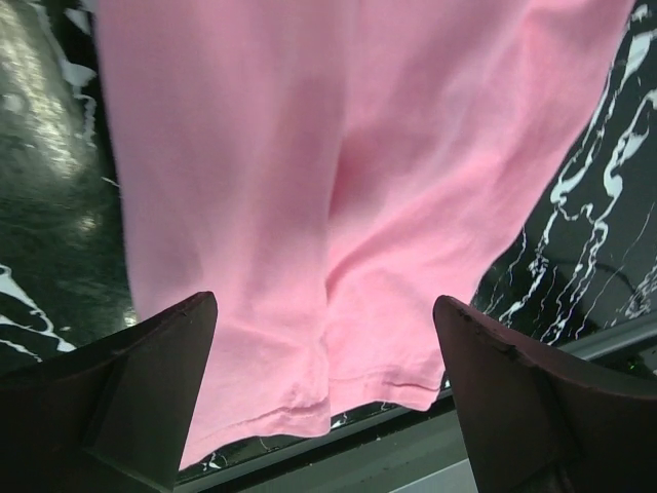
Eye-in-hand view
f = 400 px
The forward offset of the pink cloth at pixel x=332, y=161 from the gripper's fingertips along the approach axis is forty-six millimetres.
